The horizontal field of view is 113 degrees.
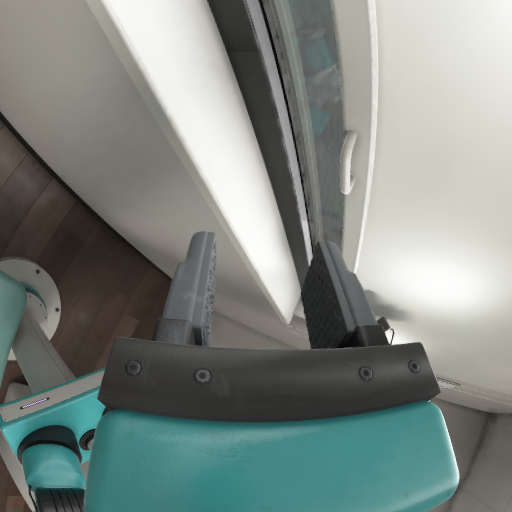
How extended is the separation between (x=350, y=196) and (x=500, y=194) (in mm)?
146

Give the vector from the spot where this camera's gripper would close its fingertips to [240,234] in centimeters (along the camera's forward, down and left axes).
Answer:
(30.4, -4.1, 2.9)

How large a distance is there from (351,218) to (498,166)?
16.5cm

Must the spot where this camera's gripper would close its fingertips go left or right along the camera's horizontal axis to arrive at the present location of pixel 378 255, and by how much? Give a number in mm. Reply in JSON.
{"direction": "right", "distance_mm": 158}

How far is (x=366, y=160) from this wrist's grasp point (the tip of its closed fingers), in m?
0.14

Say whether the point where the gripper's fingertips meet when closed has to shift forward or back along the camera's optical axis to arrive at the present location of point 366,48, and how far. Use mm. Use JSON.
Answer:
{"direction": "back", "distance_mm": 19}

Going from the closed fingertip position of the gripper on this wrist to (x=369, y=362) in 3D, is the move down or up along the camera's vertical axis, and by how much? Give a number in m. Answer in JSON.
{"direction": "down", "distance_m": 0.025}

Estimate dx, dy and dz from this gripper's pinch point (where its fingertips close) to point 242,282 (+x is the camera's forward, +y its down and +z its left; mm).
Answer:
(730, 83, 48)

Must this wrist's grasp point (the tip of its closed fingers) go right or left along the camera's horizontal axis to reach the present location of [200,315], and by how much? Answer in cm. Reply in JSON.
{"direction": "left", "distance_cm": 2.1}

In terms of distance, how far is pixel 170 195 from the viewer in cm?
51.1

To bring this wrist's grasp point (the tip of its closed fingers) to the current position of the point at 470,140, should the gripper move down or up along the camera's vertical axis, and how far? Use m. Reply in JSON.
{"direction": "up", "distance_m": 0.087}

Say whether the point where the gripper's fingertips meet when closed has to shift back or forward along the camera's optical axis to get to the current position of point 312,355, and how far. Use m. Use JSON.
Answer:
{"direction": "back", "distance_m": 0.066}

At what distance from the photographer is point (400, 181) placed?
7.89 inches

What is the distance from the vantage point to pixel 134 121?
328 millimetres

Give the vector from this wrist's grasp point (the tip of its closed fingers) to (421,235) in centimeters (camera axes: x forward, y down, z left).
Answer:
(11.1, -2.7, -17.6)

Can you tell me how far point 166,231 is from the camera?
2.504 ft

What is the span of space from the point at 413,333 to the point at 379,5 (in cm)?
58.9

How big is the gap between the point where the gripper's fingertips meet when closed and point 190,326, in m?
0.06

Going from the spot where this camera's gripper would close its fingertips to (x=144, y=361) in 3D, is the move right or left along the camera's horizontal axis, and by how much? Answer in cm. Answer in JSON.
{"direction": "left", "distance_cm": 3.2}

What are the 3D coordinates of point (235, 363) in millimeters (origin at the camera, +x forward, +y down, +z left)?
(62, 27, 5)
